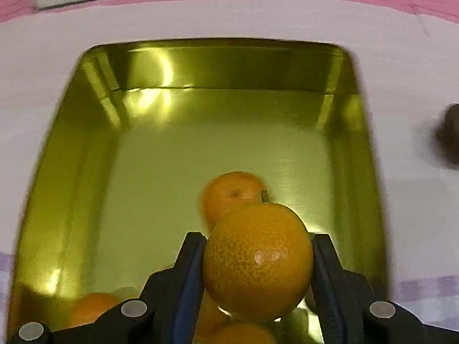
estimated width of the orange near (x=256, y=270): 3.4 centimetres
